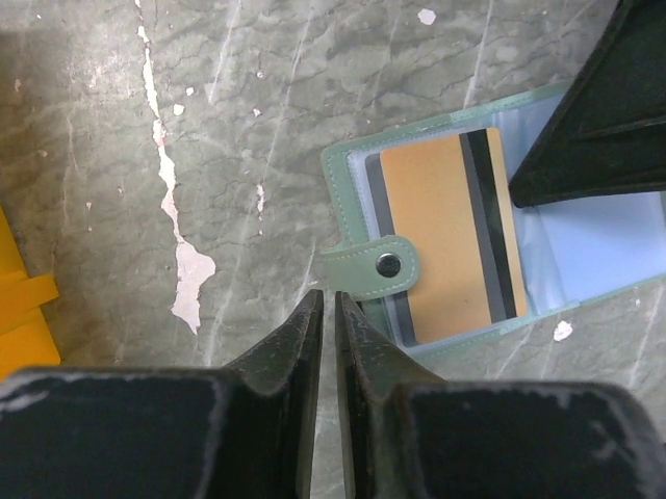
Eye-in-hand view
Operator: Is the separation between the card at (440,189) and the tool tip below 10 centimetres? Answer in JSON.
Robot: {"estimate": true}
